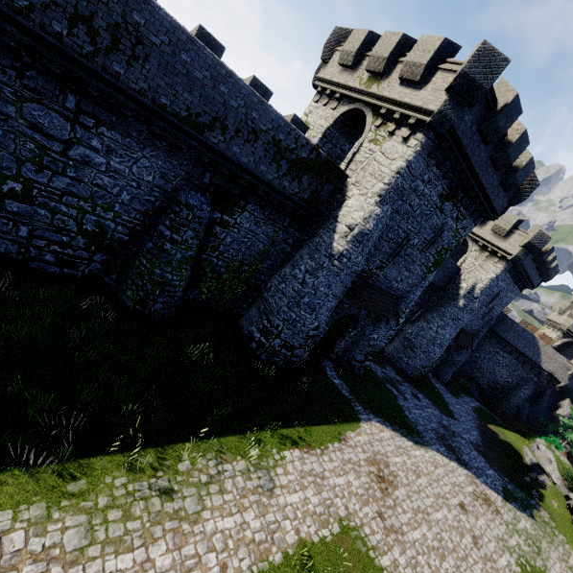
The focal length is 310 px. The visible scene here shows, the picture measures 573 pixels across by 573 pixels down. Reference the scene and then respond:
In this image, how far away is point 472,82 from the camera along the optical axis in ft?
40.3

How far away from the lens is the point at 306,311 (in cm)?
1597

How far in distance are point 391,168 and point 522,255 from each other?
1988cm

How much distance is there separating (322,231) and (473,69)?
8.83m

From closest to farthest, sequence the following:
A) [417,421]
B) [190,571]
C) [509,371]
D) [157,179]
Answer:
[190,571] → [157,179] → [417,421] → [509,371]

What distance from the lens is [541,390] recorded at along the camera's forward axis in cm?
3922

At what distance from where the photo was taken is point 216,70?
35.4 feet

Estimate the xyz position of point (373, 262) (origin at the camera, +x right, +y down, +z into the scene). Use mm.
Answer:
(4988, -1364, 17482)

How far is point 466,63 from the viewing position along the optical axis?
12109 mm

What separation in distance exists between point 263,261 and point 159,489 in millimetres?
11925

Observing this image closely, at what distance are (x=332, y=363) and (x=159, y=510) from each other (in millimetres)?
15147

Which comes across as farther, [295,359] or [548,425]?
[548,425]

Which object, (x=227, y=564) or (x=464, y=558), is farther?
(x=464, y=558)

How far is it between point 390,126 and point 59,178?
14.4 meters

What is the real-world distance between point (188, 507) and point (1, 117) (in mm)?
12638

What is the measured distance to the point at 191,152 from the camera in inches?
491

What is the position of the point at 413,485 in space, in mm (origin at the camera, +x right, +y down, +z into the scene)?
(6305, 9883, 15063)

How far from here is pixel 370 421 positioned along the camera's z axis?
59.0 ft

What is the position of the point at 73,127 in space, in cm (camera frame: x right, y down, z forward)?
(-705, -527, 1033)

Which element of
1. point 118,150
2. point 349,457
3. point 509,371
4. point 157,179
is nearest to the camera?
point 118,150

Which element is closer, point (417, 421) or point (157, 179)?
point (157, 179)

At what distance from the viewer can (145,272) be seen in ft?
43.0

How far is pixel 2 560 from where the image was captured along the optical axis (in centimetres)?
571
